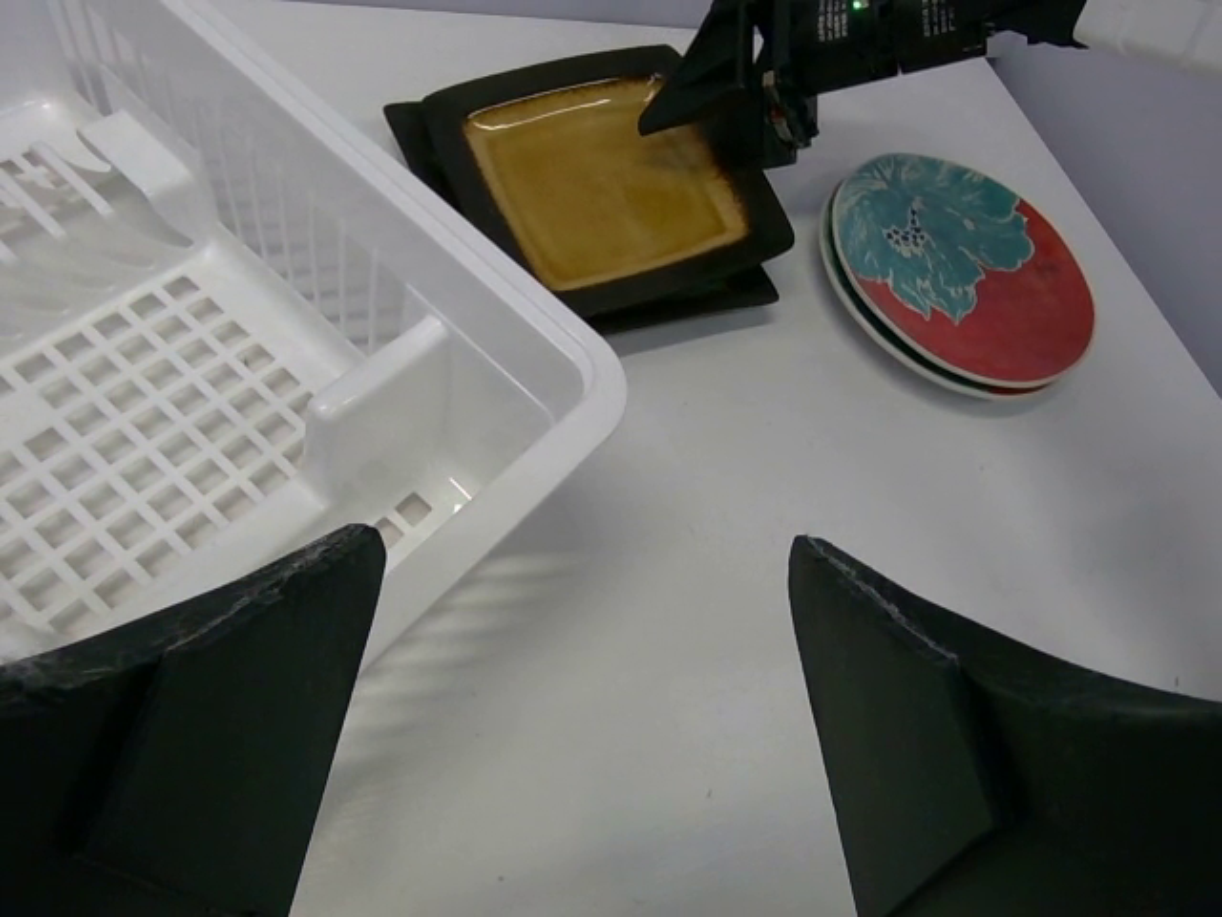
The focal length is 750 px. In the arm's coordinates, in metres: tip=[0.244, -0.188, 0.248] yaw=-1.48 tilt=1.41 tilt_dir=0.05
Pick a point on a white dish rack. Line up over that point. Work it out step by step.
White dish rack: at (573, 373)
Going straight down, the gripper lands at: (451, 745)
Gap right in the picture ≈ 0.017 m
Gap up in the picture ≈ 0.114 m
Picture right, in the arm's axes = (cos(yaw), sin(yaw)) = (cos(-1.48), sin(-1.48)) = (0.091, -0.996)
Picture up, in the arm's axes = (-sin(yaw), cos(yaw)) = (0.996, 0.091)
Move = gap right × picture right + gap up × picture up = 0.017 × (0.091, -0.996) + 0.114 × (0.996, 0.091) = (0.115, -0.007) m
New position = tip + move = (0.244, -0.188) + (0.115, -0.007) = (0.359, -0.195) m
Length of the move = √(0.115² + (-0.007)²) = 0.115 m
Lined up to begin with (within 0.02 m)? 0.115 ≥ 0.02, so no
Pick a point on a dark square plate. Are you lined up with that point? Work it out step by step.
Dark square plate: at (716, 302)
Going straight down, the gripper lands at: (451, 745)
Gap right in the picture ≈ 0.135 m
Gap up in the picture ≈ 0.278 m
Picture right, in the arm's axes = (cos(yaw), sin(yaw)) = (cos(-1.48), sin(-1.48)) = (0.091, -0.996)
Picture up, in the arm's axes = (-sin(yaw), cos(yaw)) = (0.996, 0.091)
Move = gap right × picture right + gap up × picture up = 0.135 × (0.091, -0.996) + 0.278 × (0.996, 0.091) = (0.289, -0.109) m
New position = tip + move = (0.244, -0.188) + (0.289, -0.109) = (0.533, -0.297) m
Length of the move = √(0.289² + (-0.109)²) = 0.309 m
Lined up (within 0.02 m)? 0.309 ≥ 0.02, so no
